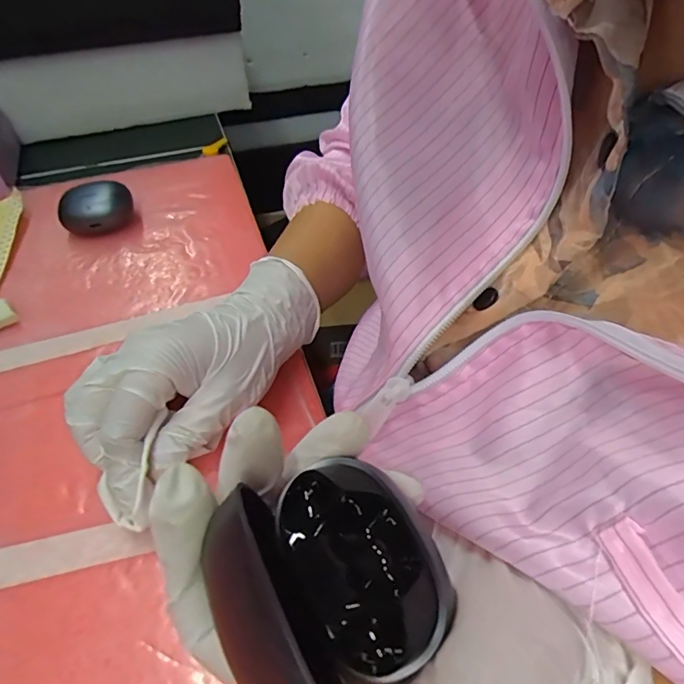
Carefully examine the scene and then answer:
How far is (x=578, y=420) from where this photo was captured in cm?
15.2

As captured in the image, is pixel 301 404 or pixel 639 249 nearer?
pixel 639 249

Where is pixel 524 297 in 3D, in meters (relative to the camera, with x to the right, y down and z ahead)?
(0.070, -0.017, 0.183)

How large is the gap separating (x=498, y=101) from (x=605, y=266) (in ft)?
0.274

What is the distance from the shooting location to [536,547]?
0.453 ft

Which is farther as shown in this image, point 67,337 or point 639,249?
point 67,337

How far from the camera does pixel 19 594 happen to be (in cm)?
22.0

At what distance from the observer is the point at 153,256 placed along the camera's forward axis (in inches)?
14.87

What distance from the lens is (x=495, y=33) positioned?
0.195 metres

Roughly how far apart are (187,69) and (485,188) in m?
0.449

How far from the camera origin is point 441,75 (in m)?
0.201

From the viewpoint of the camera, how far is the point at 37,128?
0.495 meters

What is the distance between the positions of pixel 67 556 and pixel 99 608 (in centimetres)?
3.2

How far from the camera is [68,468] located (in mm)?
259

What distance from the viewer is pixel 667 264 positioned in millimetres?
150

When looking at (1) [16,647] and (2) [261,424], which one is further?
(1) [16,647]

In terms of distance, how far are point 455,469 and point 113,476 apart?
153mm

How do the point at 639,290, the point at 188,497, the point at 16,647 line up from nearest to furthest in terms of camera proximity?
the point at 188,497 < the point at 639,290 < the point at 16,647

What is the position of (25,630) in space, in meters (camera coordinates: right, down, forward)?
(-0.139, 0.126, 0.211)

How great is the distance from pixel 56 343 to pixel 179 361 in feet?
0.474

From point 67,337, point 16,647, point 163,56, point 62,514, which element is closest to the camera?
point 16,647

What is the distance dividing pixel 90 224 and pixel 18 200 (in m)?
0.082

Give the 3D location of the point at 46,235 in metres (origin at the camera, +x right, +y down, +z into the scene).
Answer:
(-0.239, -0.086, 0.390)
